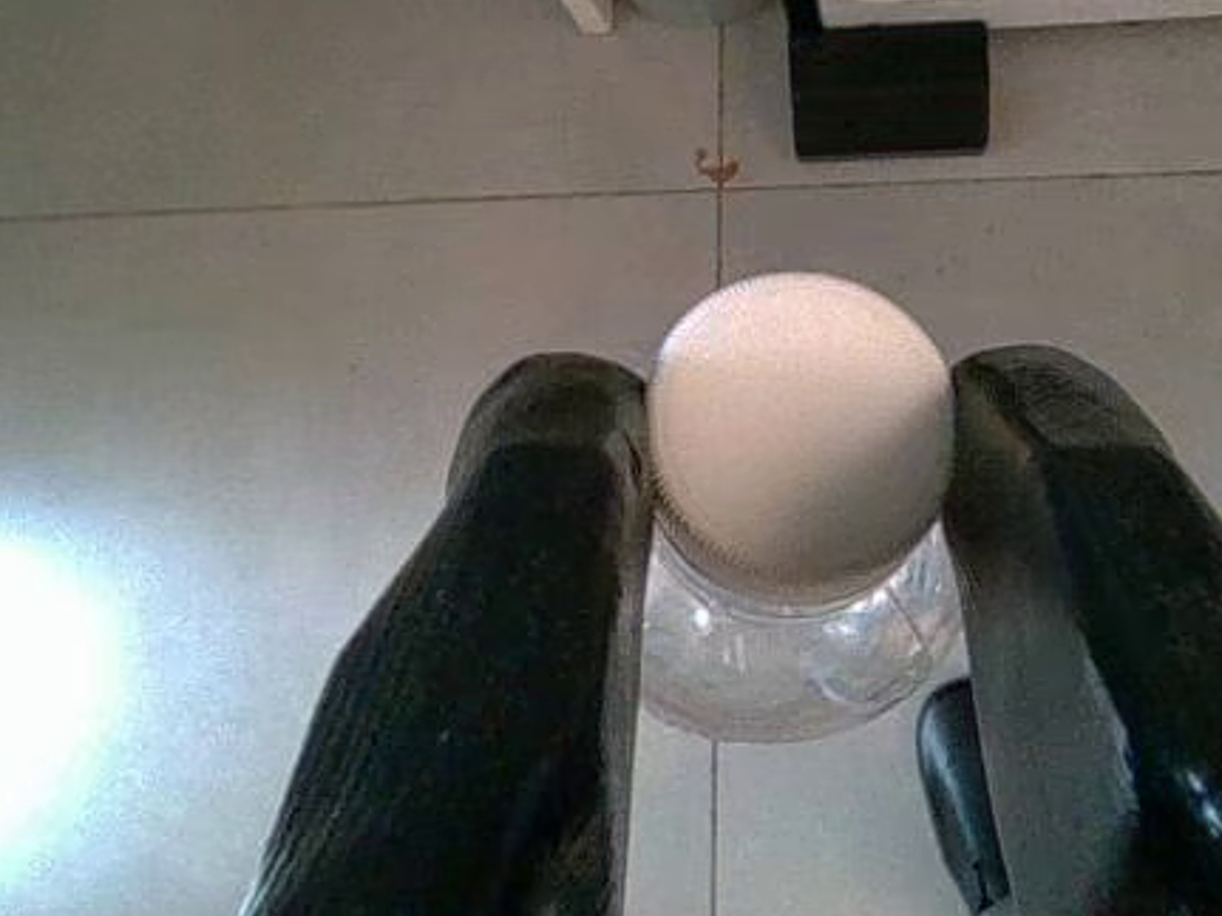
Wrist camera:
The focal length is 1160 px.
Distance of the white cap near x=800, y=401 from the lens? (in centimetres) Depth: 9.3 centimetres.
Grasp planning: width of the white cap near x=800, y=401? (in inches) Around 0.9 inches, I'd say.
